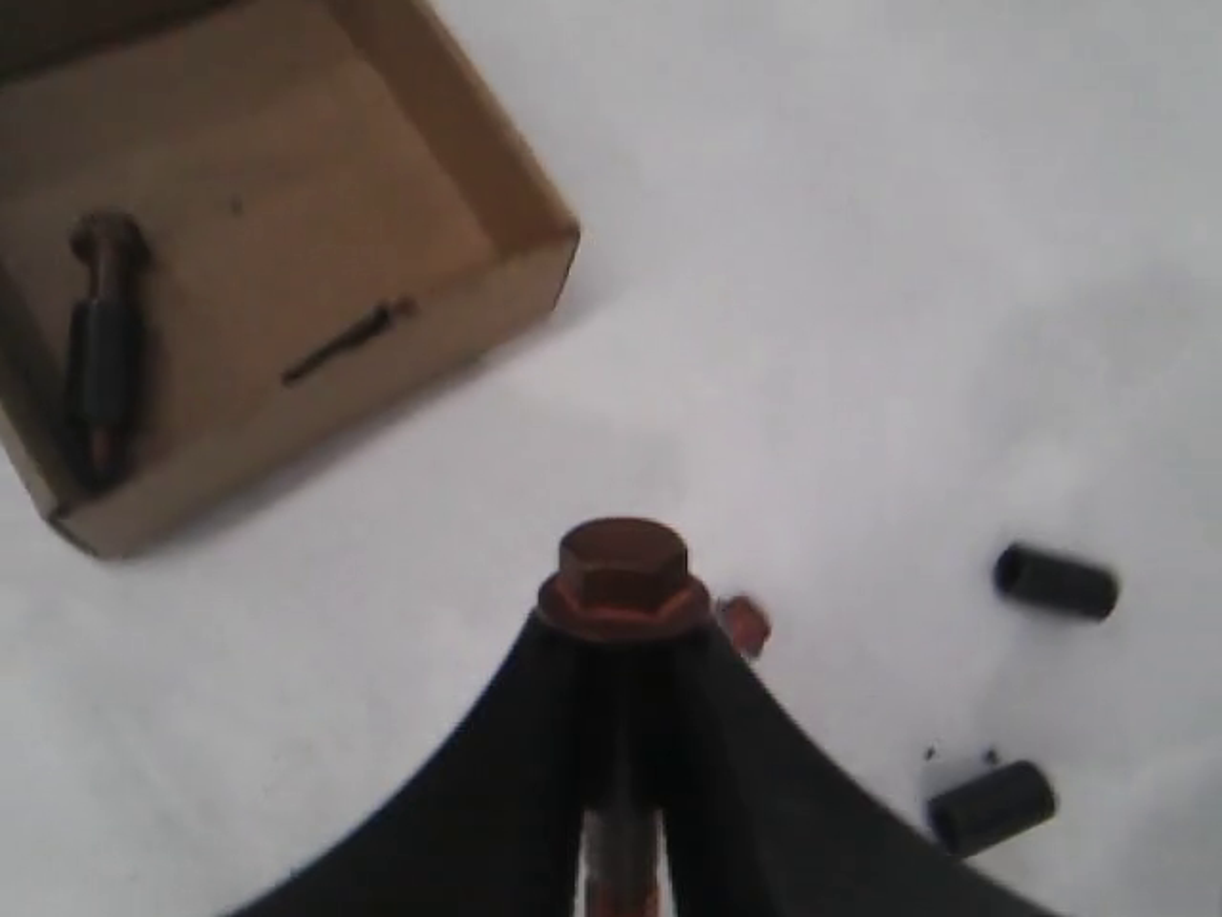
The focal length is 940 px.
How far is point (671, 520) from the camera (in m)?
0.30
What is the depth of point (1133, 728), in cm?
31.5
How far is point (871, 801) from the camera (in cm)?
7.5
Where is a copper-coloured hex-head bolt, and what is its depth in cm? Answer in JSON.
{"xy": [625, 583], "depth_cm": 10.4}
